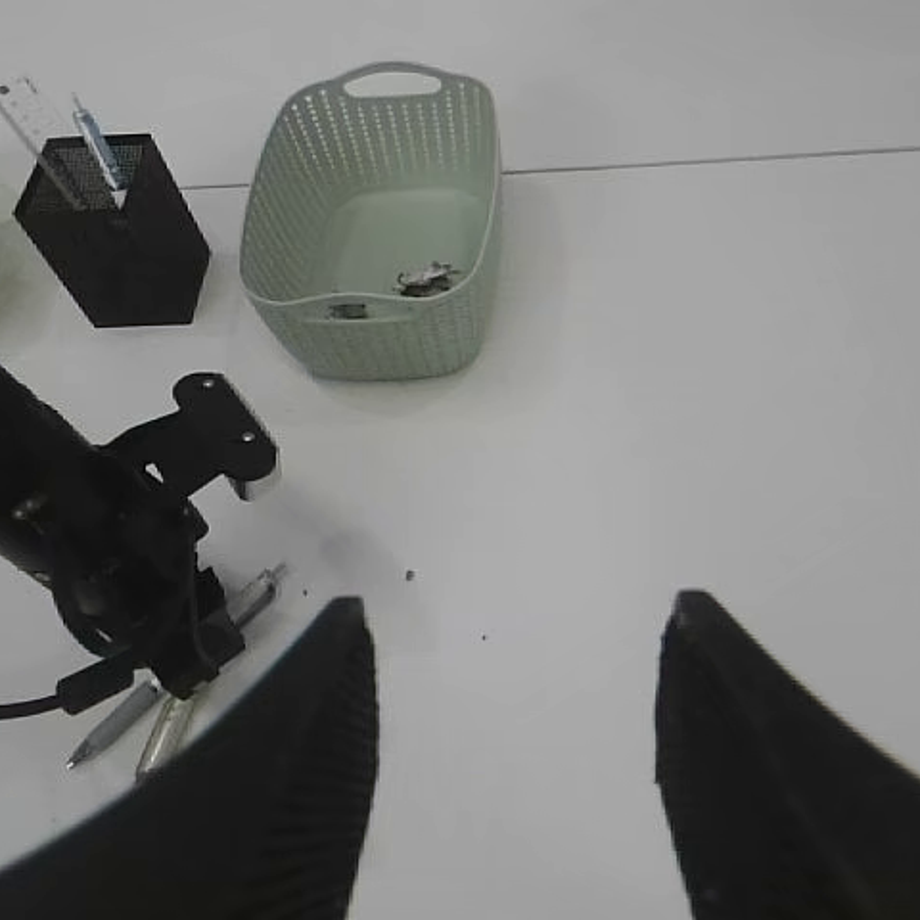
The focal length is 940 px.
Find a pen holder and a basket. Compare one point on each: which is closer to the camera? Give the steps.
Pen holder: at (129, 263), depth ≈ 61.5 cm
Basket: at (376, 186), depth ≈ 71.5 cm
Depths: 61.5 < 71.5
Answer: pen holder
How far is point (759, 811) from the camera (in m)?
0.077
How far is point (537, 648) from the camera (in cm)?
50.9
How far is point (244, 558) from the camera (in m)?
0.557
